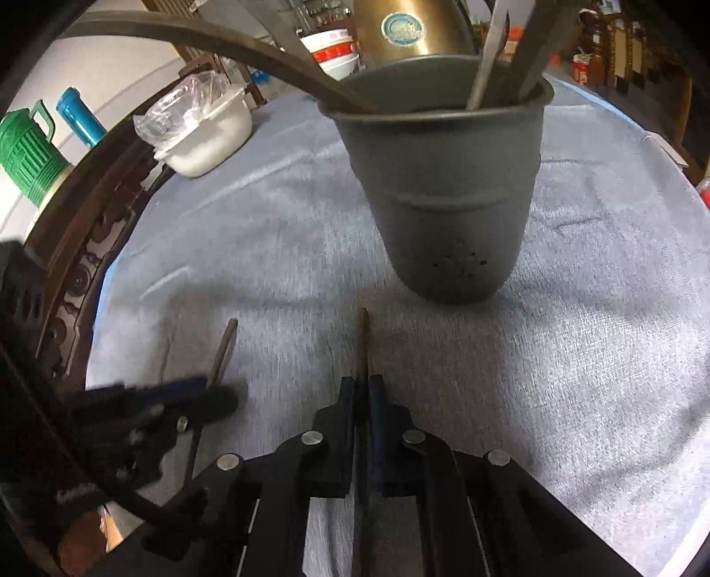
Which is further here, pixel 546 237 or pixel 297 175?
pixel 297 175

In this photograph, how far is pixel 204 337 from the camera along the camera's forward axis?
17.7 cm

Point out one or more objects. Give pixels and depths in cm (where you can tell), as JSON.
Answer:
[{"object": "plastic bag", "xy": [173, 108]}, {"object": "dark grey utensil holder", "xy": [448, 191], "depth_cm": 7.0}, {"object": "green jug", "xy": [26, 156]}]

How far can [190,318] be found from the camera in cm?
19.1

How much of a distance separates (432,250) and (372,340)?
0.06 m

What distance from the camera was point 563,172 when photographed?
0.15 m

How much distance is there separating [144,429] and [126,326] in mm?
239

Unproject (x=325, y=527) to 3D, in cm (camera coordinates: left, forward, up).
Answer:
(1.6, 10.2, -10.4)

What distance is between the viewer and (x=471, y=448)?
0.10m

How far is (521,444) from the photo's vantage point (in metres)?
0.10

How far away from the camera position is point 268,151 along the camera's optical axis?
28.8 cm

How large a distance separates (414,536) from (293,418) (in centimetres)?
8.5

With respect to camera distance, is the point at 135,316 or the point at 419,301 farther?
the point at 135,316

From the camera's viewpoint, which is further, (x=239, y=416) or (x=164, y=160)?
(x=164, y=160)

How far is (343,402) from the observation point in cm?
9.9

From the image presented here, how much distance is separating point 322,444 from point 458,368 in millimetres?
73

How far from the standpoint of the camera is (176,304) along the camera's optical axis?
20.7 cm

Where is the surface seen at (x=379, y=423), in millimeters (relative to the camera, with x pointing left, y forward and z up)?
(-7, 87, -37)
